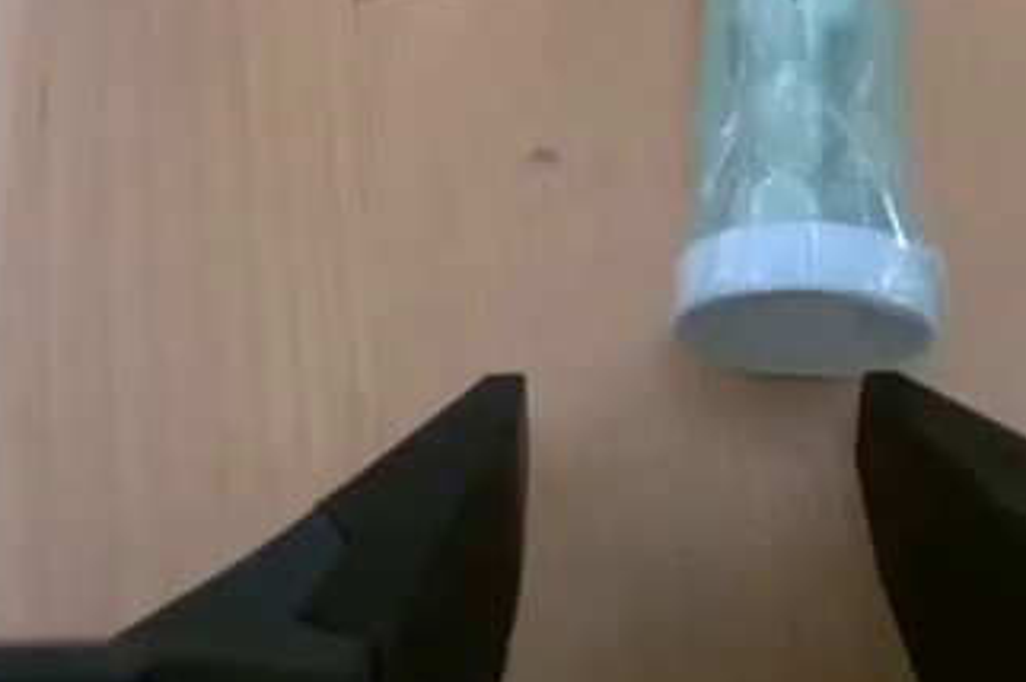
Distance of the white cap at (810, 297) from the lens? 9.5 cm
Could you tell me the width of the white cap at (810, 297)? 2.4 cm
